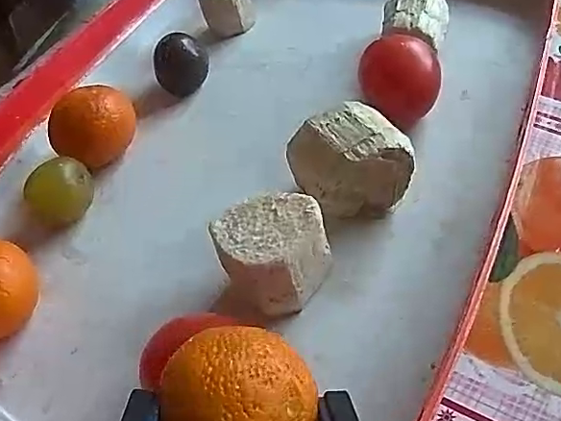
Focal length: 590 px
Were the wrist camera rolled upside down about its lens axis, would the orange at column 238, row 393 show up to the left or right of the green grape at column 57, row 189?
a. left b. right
a
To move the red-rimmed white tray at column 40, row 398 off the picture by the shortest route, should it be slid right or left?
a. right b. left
b
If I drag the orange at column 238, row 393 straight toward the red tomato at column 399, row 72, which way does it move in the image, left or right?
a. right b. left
a
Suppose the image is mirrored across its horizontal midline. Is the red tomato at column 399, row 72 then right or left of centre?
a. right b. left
a
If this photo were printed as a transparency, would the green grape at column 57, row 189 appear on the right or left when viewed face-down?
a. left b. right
b
